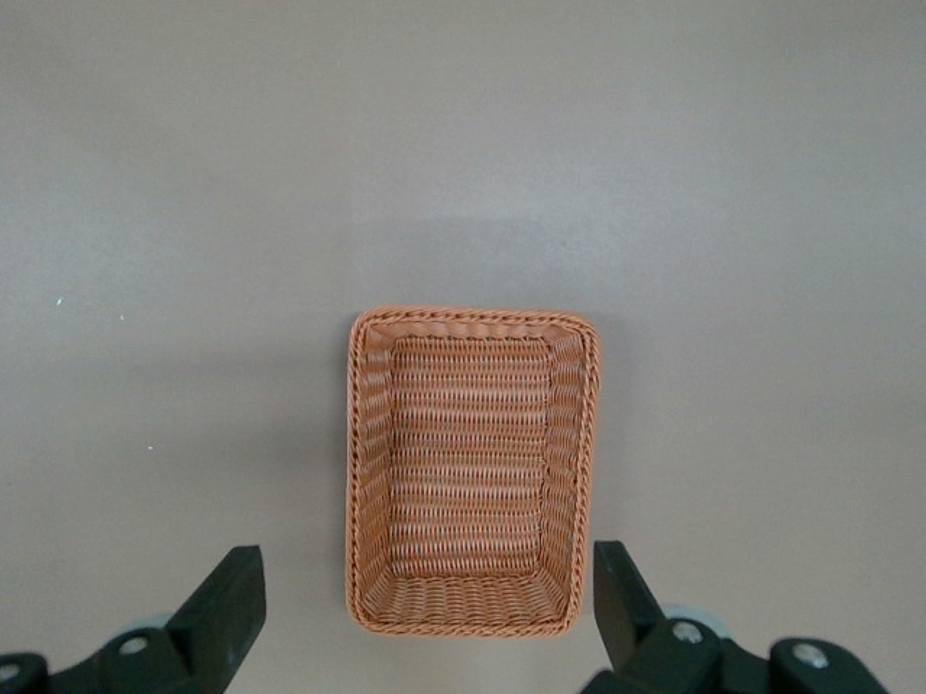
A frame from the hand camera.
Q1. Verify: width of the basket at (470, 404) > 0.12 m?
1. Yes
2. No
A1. 1

